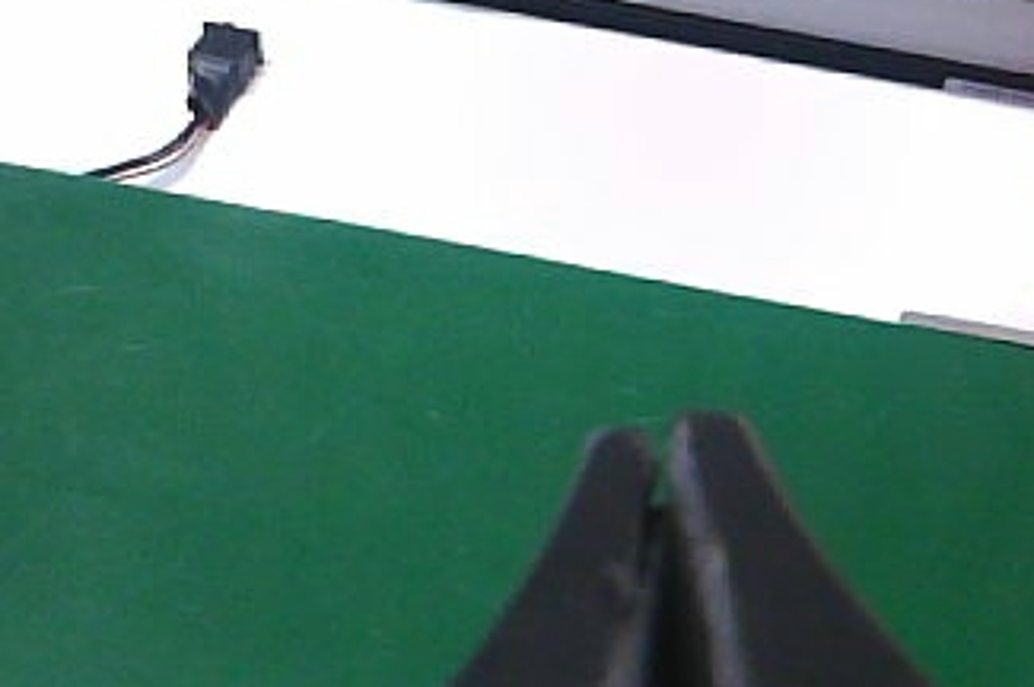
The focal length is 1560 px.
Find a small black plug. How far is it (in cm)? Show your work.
Position in the image: (227, 58)
Edge pixels: (191, 112), (244, 29)
Span in the image = √((244 − 191)² + (112 − 29)²) = 98 px
True span ≈ 3.6 cm
Depth = focal length × true span ÷ span in the image = 1560 × 3.6 ÷ 98 = 57.3 cm
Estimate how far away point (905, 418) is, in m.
0.389
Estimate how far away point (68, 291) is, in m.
0.391
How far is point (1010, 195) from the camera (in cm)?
54.7
